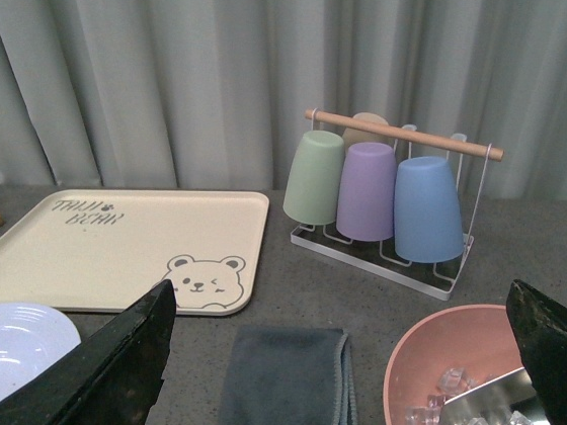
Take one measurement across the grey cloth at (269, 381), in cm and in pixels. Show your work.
Real span ≈ 12.3 cm
Edge pixels: (224, 381), (352, 381)
Apparent span = 352 − 224 = 128 px
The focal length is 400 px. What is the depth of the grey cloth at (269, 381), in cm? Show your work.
Depth = focal length × real span ÷ apparent span = 400 × 12.3 ÷ 128 = 38.4 cm
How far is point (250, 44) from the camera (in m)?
0.608
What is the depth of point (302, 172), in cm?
50.5
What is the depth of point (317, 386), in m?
0.377
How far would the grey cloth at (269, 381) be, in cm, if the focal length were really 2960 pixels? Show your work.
Depth = focal length × real span ÷ apparent span = 2960 × 12.3 ÷ 128 = 284.4 cm
